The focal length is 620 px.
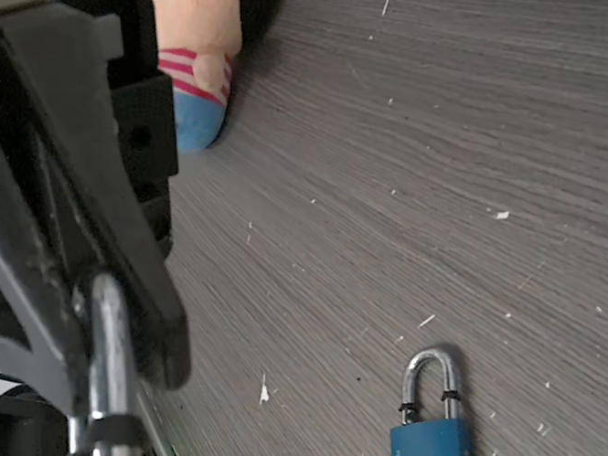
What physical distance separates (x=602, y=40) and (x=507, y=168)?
0.058m

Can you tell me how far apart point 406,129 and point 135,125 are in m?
0.262

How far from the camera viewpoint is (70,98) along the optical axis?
0.118m

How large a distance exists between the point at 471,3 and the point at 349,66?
0.290ft

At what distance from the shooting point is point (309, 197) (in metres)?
0.455

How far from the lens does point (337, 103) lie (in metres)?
0.464

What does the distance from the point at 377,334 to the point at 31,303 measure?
0.974 feet

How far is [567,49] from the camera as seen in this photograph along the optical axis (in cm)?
34.6

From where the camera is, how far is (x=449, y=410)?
311 millimetres

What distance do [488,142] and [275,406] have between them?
18.9 centimetres

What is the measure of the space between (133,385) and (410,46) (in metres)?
0.372

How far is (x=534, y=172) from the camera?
335mm

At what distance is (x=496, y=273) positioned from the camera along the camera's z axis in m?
0.329

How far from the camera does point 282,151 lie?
0.497 metres

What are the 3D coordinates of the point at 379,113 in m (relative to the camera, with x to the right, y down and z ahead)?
(0.040, -0.062, 0.427)

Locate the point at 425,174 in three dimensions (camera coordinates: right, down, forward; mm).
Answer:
(61, -24, 384)

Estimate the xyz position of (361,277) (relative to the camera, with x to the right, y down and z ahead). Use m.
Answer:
(0.030, 0.030, 0.394)

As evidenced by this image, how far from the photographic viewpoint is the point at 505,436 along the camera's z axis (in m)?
0.297
